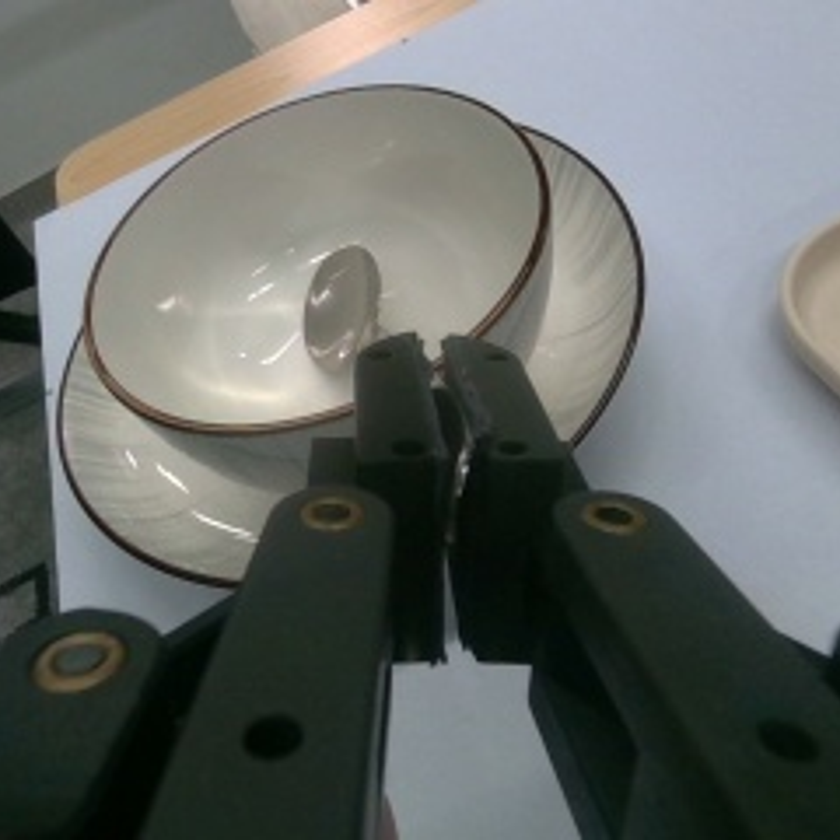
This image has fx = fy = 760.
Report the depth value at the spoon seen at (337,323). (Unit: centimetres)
20.9 centimetres
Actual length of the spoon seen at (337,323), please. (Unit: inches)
1.4 inches
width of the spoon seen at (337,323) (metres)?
0.020 metres
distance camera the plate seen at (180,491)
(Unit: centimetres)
21.3 centimetres
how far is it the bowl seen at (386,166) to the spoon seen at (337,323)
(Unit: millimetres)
46 millimetres
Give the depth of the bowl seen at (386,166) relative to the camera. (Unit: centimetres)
21.0 centimetres
